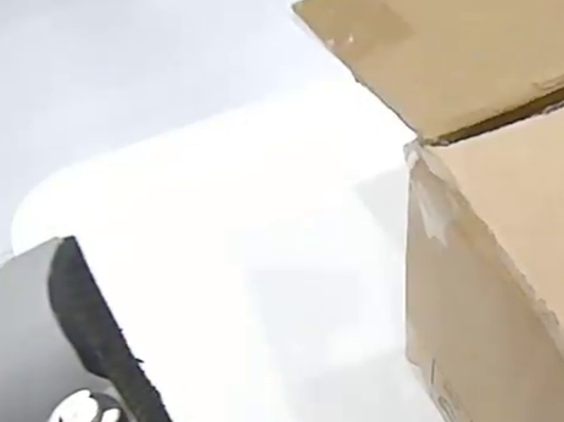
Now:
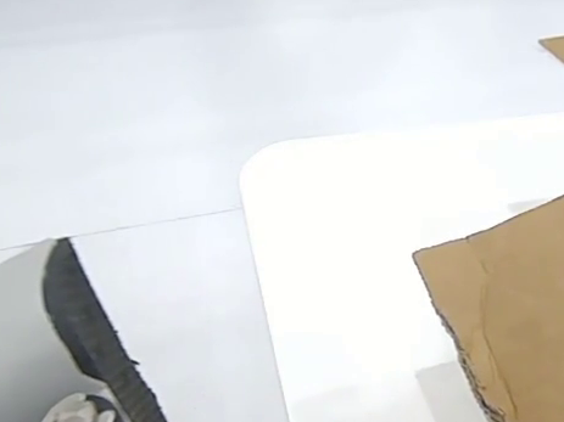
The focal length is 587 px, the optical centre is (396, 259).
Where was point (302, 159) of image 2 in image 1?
[86, 187]
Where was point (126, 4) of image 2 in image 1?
out of view
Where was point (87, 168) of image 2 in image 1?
out of view
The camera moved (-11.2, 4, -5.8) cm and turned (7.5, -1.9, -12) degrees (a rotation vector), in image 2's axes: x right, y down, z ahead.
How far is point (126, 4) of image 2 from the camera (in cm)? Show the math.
Match in image 1: out of view, so can't triangulate
Estimated depth ~ 190.0 cm
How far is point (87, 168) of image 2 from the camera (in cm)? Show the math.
Match in image 1: out of view, so can't triangulate
Estimated depth ~ 138.0 cm
